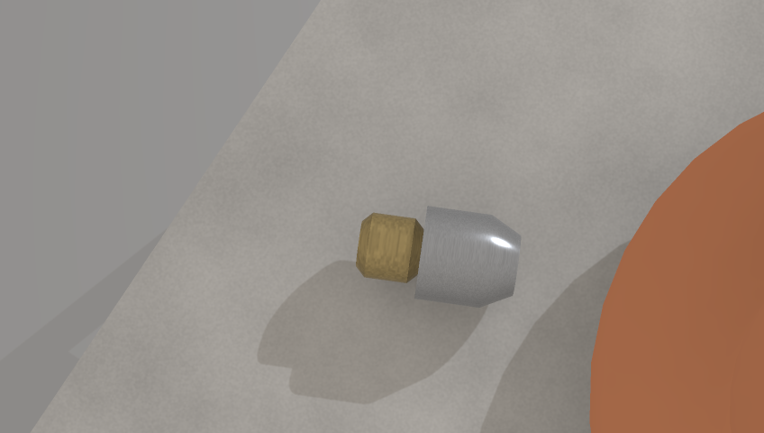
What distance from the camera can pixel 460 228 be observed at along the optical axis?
1.567 feet

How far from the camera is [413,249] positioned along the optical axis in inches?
18.86

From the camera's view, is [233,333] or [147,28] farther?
[147,28]

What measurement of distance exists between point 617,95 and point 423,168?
4.8cm

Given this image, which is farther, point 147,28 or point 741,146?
point 147,28

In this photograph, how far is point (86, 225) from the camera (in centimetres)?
78.9

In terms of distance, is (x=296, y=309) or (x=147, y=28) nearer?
(x=296, y=309)

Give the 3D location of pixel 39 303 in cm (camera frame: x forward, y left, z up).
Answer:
(78.3, 12.4, -3.1)

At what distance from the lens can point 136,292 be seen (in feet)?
1.62

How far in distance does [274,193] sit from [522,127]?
0.194 ft

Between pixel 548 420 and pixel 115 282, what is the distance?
12.79 inches

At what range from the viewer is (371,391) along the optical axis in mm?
490

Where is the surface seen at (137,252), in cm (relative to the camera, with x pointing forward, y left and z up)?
(78.7, 8.9, -1.3)

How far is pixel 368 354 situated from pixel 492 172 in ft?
0.17

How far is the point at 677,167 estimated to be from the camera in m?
0.50

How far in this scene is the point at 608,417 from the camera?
1.546 ft

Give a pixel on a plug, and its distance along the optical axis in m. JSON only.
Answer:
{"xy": [442, 255], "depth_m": 0.475}

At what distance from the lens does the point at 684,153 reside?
501mm
